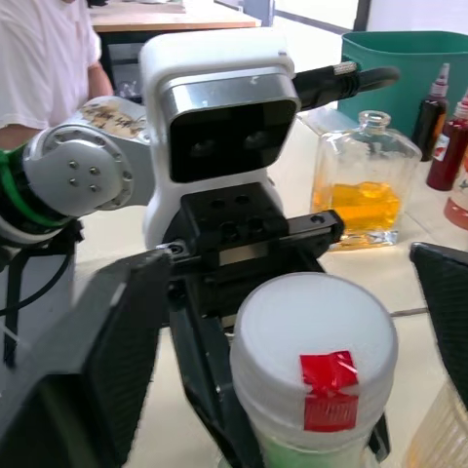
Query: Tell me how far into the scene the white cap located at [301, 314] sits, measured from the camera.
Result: approximately 0.093 m
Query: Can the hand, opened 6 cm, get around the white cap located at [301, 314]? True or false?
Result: true
